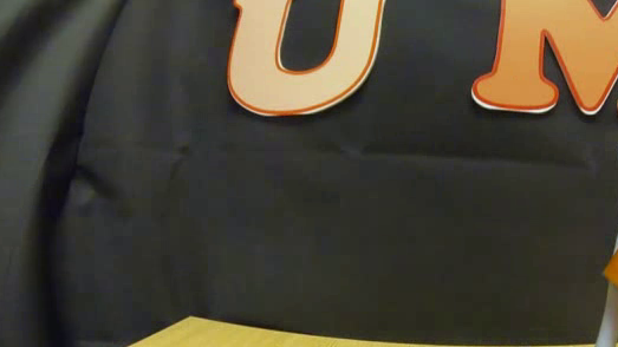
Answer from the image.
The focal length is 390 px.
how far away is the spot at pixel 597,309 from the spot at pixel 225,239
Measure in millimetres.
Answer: Approx. 662 millimetres.
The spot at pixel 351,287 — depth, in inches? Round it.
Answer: Approx. 23 inches.
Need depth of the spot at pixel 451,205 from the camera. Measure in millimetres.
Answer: Approx. 530 millimetres.
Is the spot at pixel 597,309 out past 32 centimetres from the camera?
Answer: Yep.
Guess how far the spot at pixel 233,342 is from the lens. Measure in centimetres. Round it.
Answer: Approx. 59 centimetres.
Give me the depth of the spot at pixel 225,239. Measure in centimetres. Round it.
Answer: Approx. 67 centimetres.
